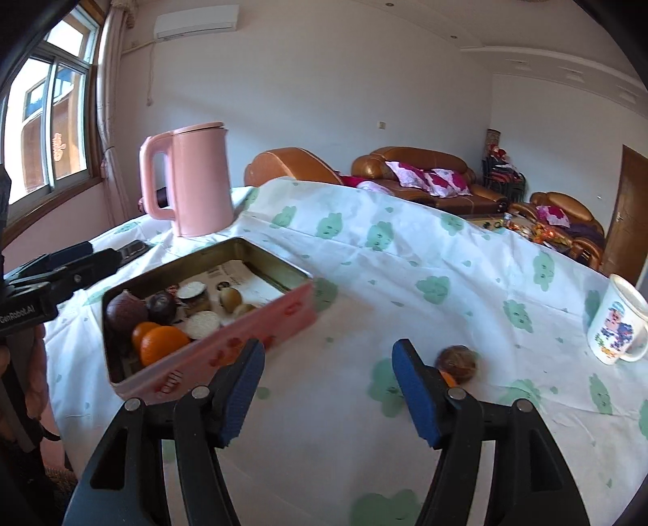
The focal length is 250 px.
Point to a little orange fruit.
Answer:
(447, 378)

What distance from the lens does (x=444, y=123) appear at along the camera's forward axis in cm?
281.1

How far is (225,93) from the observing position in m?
1.696

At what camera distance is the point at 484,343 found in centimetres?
21.4

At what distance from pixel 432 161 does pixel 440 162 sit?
0.156 meters

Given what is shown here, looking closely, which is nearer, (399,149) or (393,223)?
(393,223)

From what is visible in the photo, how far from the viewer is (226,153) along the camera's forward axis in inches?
16.29

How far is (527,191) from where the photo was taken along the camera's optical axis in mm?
2952

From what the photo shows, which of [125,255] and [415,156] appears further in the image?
[415,156]

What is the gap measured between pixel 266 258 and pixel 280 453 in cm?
21.1

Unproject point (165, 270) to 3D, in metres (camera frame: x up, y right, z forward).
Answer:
(0.010, -0.190, 0.248)

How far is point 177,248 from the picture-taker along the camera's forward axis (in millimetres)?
380

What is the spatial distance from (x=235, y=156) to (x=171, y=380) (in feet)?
7.963

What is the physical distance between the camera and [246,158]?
213.6 centimetres

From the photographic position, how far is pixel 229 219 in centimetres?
46.7

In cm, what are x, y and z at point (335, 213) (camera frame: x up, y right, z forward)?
(11.9, 1.6, 44.1)

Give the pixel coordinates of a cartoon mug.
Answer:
[617, 323]

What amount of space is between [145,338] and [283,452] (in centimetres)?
13.7
